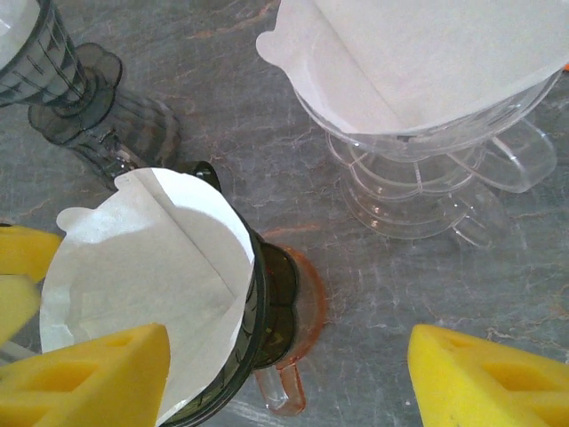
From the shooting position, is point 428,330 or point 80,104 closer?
point 428,330

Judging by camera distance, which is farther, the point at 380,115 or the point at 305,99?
the point at 380,115

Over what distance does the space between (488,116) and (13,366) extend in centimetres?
14.3

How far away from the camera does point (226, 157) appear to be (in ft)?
1.166

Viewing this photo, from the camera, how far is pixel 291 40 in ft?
0.475

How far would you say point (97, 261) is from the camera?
16.5cm

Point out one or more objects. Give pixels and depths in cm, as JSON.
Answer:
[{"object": "filter", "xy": [151, 276], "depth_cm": 18.1}]

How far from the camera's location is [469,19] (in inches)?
6.10

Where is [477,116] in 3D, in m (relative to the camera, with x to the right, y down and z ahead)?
(0.063, -0.031, 0.114)

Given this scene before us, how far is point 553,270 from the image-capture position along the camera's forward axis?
0.820 ft

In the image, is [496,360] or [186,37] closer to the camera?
[496,360]

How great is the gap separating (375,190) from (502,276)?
0.453ft

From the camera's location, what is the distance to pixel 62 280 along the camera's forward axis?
6.27 inches

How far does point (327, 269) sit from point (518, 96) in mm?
211

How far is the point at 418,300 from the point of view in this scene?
27.1cm

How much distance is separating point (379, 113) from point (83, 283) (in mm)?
174

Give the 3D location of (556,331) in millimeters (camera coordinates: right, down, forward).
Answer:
(187, 84, 241)

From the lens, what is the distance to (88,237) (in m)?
0.158
